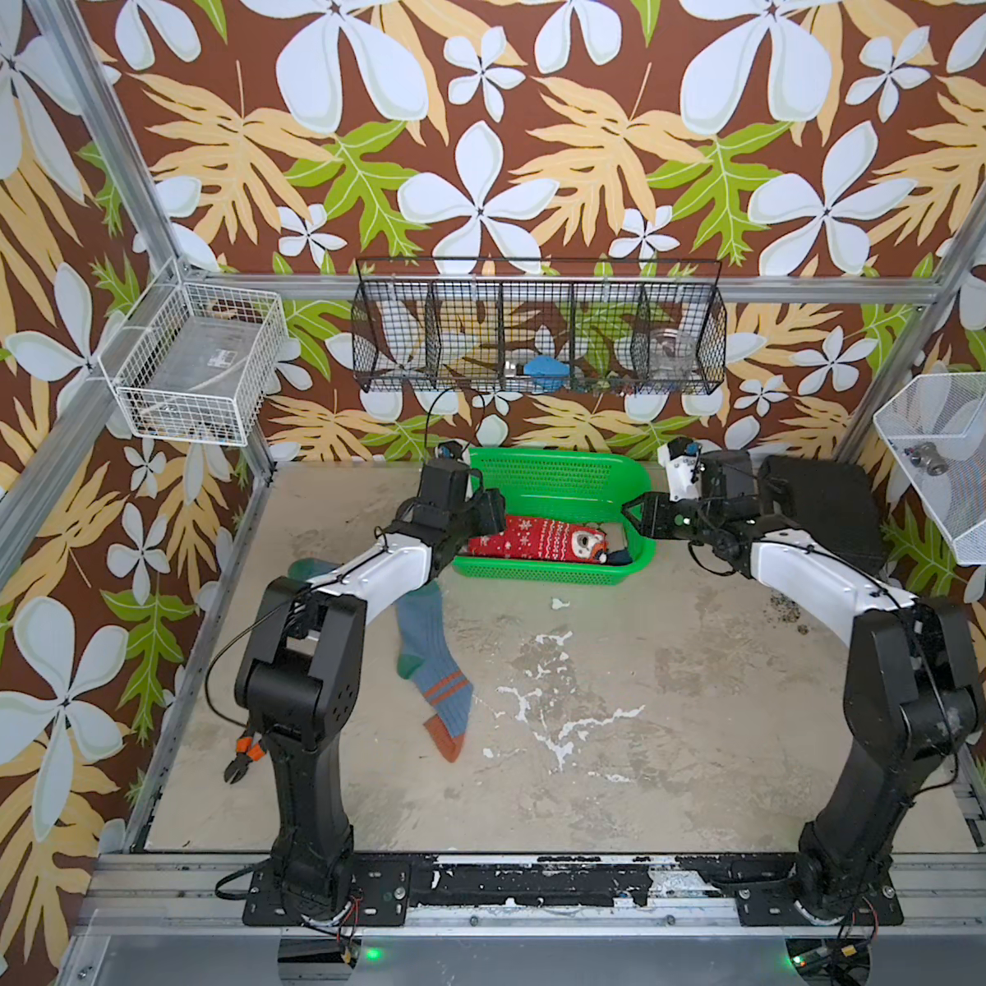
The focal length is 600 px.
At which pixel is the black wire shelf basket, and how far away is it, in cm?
(433, 324), 98.8 cm
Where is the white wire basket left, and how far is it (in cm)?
(191, 364), 86.2 cm
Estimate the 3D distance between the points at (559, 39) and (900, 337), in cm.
73.1
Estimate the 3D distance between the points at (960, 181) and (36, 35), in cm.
118.4
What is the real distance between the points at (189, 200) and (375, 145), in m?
0.290
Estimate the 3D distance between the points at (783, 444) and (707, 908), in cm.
86.1
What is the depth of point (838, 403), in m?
1.158
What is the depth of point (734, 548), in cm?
70.9
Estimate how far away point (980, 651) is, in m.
0.885
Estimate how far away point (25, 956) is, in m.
0.659
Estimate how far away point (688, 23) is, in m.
0.698
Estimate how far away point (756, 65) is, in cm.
73.5
